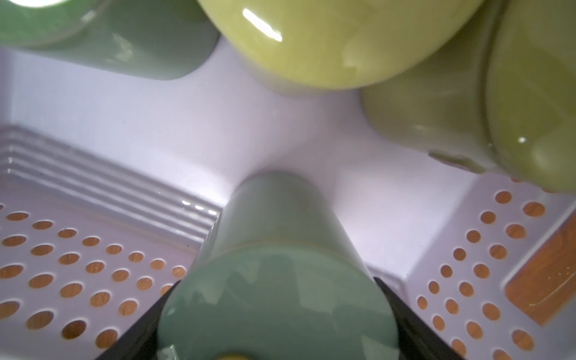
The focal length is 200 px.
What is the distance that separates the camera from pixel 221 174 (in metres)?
0.144

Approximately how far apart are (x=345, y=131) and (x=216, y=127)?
3.42 inches

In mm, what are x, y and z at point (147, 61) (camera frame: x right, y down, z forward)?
(-55, -45, 84)

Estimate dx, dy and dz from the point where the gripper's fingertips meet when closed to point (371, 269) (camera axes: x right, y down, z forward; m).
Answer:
(0.077, 0.022, 0.077)

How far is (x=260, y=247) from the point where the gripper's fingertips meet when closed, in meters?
0.051

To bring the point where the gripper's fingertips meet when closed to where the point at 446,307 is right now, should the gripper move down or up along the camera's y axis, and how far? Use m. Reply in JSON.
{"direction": "down", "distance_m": 0.034}

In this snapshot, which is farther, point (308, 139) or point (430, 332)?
point (308, 139)

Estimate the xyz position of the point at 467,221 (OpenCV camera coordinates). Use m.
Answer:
(0.136, 0.030, 0.146)

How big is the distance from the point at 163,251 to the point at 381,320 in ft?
0.468

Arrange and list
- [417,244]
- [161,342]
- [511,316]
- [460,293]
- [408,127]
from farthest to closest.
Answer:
[417,244] → [460,293] → [511,316] → [408,127] → [161,342]

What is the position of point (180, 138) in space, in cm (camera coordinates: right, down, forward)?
(-6.7, -2.4, 13.6)

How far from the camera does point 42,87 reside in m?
0.124

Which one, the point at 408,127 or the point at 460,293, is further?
the point at 460,293

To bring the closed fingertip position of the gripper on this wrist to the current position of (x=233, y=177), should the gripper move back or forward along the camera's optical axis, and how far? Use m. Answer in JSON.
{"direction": "forward", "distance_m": 0.050}

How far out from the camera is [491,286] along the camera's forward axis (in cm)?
12.3

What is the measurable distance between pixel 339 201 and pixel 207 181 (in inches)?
3.86

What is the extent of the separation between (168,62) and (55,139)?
0.107 m

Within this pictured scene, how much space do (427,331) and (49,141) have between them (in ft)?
0.732

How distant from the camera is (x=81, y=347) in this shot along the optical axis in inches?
3.55

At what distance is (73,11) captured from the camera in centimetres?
4.7

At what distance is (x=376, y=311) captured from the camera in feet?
0.206

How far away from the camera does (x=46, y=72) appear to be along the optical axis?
0.121 m

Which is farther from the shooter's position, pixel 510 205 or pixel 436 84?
pixel 510 205

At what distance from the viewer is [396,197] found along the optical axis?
153 millimetres

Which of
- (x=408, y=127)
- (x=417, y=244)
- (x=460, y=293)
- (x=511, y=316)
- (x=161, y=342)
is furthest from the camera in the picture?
(x=417, y=244)

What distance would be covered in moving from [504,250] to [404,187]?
63 millimetres

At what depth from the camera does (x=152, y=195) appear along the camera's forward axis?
0.147 m
